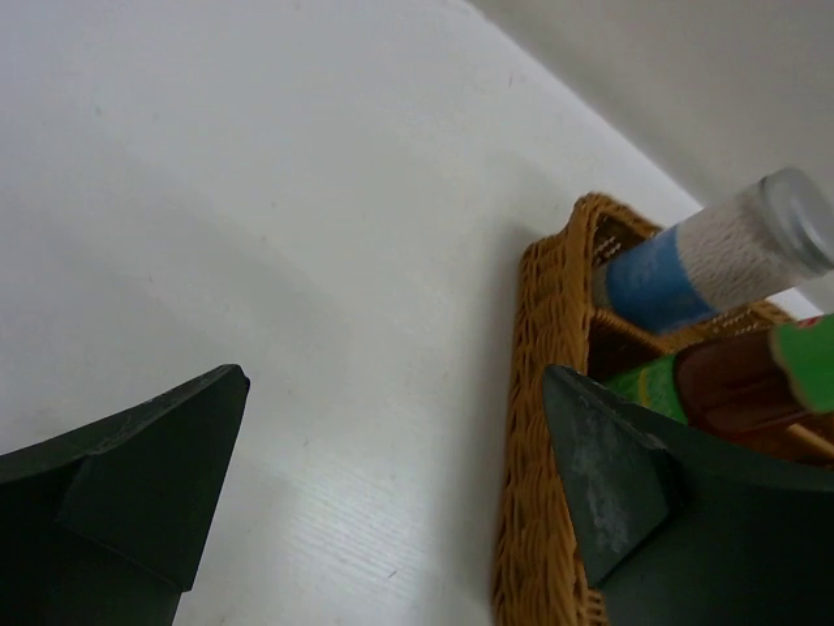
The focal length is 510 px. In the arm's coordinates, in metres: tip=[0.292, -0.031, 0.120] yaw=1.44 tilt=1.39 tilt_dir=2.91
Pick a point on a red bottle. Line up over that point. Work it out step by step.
Red bottle: pixel (749, 384)
Where the gripper would land: (274, 454)
Gap right in the image ≈ 0.174 m
Gap up in the image ≈ 0.024 m
Image right, in the arm's axes = (cos(yaw), sin(yaw)) = (cos(1.44), sin(1.44)) = (0.130, 0.991)
Image up, in the arm's axes = (-sin(yaw), cos(yaw)) = (-0.991, 0.130)
Move = gap right × image right + gap up × image up = 0.174 × (0.130, 0.991) + 0.024 × (-0.991, 0.130) = (-0.001, 0.176) m
Goal = tip + move = (0.292, -0.031) + (-0.001, 0.176) = (0.291, 0.145) m
Length of the move = √((-0.001)² + 0.176²) = 0.176 m
Lined up to begin with (within 0.02 m)? 0.176 ≥ 0.02, so no
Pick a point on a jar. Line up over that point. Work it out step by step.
Jar: pixel (704, 261)
Where the gripper would land: (274, 454)
Gap right in the image ≈ 0.187 m
Gap up in the image ≈ 0.099 m
Image right, in the arm's axes = (cos(yaw), sin(yaw)) = (cos(1.44), sin(1.44)) = (0.130, 0.991)
Image up, in the arm's axes = (-sin(yaw), cos(yaw)) = (-0.991, 0.130)
Move = gap right × image right + gap up × image up = 0.187 × (0.130, 0.991) + 0.099 × (-0.991, 0.130) = (-0.074, 0.198) m
Goal = tip + move = (0.292, -0.031) + (-0.074, 0.198) = (0.218, 0.167) m
Length of the move = √((-0.074)² + 0.198²) = 0.211 m
Lined up to begin with (within 0.02 m)? 0.211 ≥ 0.02, so no
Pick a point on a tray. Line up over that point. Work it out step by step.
Tray: pixel (534, 432)
Where the gripper would land: (274, 454)
Gap right in the image ≈ 0.133 m
Gap up in the image ≈ 0.019 m
Image right, in the arm's axes = (cos(yaw), sin(yaw)) = (cos(1.44), sin(1.44)) = (0.130, 0.991)
Image up, in the arm's axes = (-sin(yaw), cos(yaw)) = (-0.991, 0.130)
Move = gap right × image right + gap up × image up = 0.133 × (0.130, 0.991) + 0.019 × (-0.991, 0.130) = (-0.002, 0.134) m
Goal = tip + move = (0.292, -0.031) + (-0.002, 0.134) = (0.290, 0.103) m
Length of the move = √((-0.002)² + 0.134²) = 0.134 m
Lined up to begin with (within 0.02 m)? 0.134 ≥ 0.02, so no
